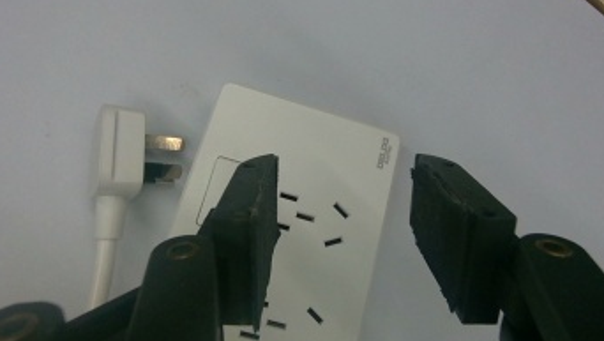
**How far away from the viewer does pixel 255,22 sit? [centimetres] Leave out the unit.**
20.3

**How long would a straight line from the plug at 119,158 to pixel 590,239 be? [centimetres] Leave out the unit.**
23.4

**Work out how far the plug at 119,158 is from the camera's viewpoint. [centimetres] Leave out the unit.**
14.9

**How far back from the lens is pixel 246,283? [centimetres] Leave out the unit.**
7.7

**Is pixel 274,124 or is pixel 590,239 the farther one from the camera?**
pixel 590,239

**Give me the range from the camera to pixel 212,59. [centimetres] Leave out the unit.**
19.6

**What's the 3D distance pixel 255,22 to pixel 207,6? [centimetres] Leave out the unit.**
2.6

